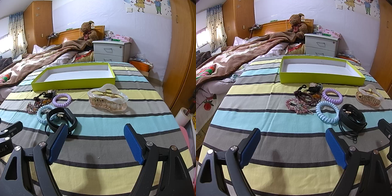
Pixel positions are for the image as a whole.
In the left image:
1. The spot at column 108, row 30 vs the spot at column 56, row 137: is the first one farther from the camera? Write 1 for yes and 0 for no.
1
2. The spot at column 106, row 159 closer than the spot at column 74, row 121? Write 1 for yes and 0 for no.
1
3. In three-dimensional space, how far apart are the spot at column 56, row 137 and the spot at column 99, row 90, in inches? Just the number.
6.1
